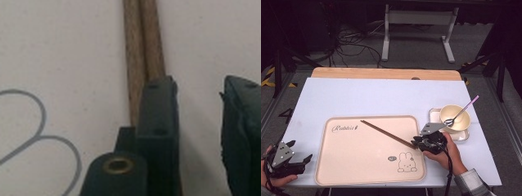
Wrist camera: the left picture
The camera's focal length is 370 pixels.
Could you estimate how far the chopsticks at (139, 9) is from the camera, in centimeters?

15 cm.

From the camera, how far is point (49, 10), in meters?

0.15 m.

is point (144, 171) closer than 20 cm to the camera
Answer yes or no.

Yes.

